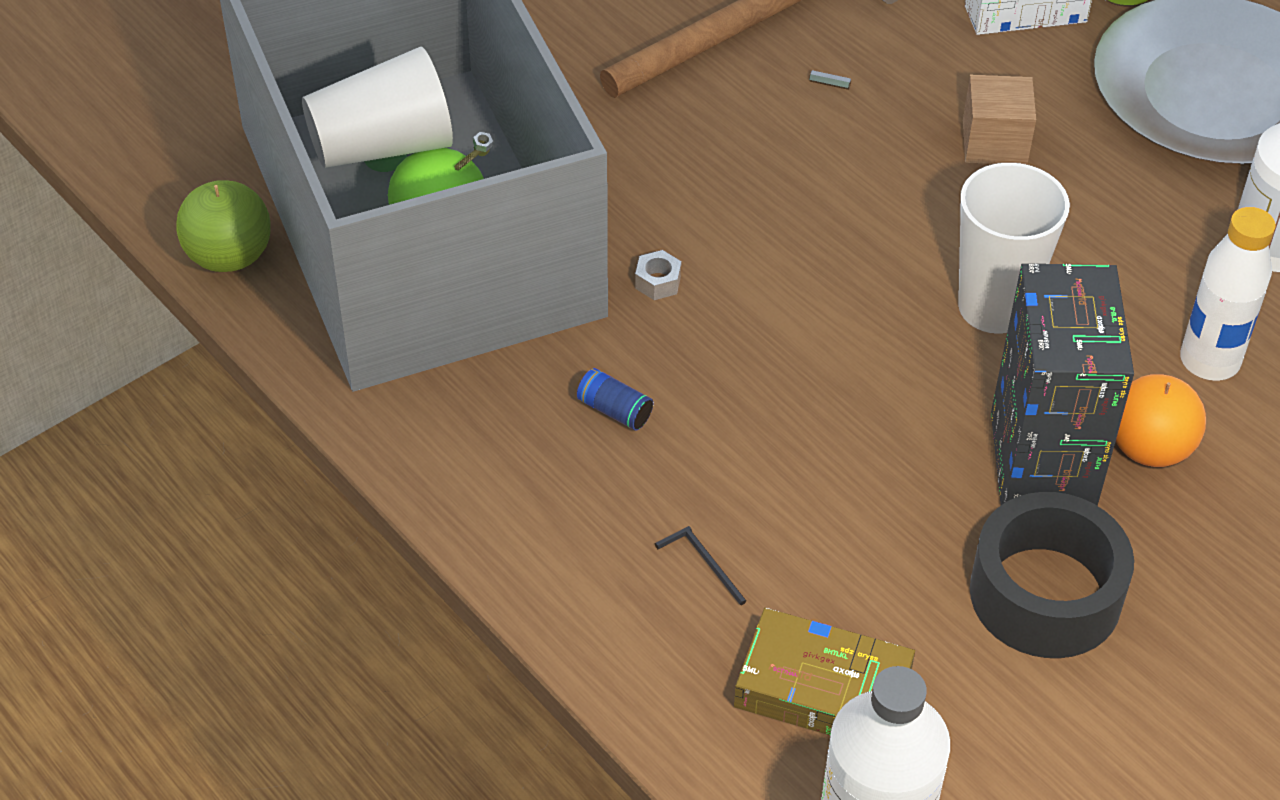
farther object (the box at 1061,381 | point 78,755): Point 78,755.
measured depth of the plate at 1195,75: 6.0 feet.
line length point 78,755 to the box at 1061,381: 4.1 feet.
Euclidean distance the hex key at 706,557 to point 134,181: 1.9 feet.
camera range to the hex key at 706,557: 5.0 feet.
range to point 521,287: 5.2 feet.
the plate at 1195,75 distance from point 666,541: 2.1 feet.
